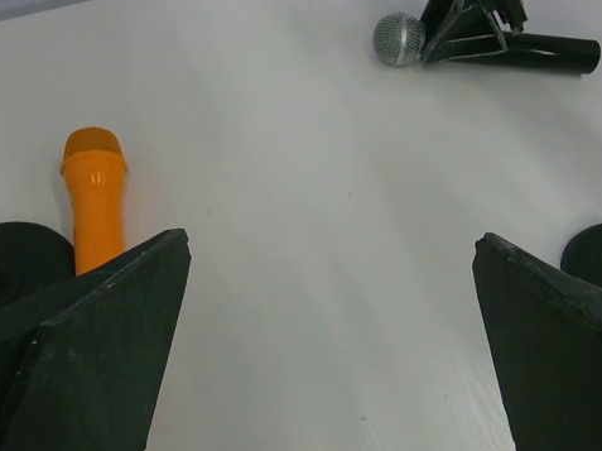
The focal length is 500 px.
Question: Were the orange microphone dragged directly toward the gripper, would it drift left or right in this view?
Answer: right

Question: Suppose a light puff of air blows the orange microphone slightly toward the camera's right. Do the orange microphone and the mic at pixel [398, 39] end up further apart or closer together?
Answer: closer together

